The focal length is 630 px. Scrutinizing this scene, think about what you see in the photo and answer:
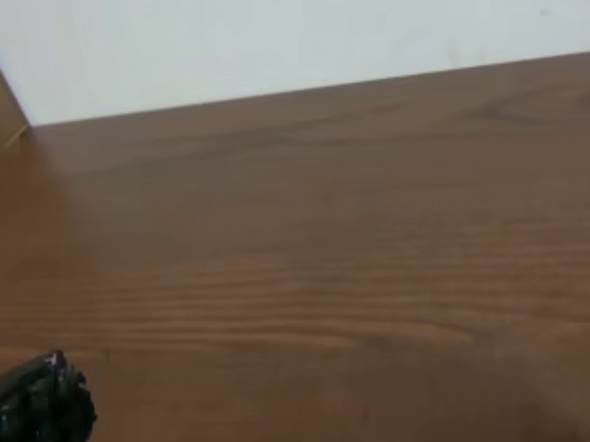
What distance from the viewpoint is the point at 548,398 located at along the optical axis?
253mm

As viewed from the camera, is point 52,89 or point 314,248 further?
point 52,89

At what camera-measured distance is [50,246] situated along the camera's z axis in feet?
1.479

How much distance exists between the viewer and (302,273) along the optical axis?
0.362m

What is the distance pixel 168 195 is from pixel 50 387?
1.277 feet

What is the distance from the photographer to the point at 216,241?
40.9 cm

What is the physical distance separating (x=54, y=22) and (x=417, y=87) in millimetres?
361

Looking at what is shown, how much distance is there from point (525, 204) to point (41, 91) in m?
0.526

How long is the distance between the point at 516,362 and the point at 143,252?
24.7cm

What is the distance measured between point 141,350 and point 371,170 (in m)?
0.192

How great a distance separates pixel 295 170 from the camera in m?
0.463

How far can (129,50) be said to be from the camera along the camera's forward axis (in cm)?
63.5

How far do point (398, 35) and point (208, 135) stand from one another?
0.198 meters

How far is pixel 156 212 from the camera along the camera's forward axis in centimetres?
45.8

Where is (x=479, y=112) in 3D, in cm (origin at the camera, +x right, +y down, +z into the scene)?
(14.5, -8.5, 47.2)

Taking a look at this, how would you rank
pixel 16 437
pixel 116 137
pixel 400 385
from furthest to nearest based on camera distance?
pixel 116 137, pixel 400 385, pixel 16 437

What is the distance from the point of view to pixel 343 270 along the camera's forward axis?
35.5cm

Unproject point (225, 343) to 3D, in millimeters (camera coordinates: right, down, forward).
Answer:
(-34, 61, 331)

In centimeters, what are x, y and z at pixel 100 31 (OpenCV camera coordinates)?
(-18.6, -18.5, 62.9)

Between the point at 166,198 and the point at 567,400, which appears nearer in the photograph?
the point at 567,400

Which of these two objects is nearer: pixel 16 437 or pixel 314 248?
pixel 16 437

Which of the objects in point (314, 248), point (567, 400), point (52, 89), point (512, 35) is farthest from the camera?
point (52, 89)

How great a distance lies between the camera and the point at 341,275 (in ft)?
1.155
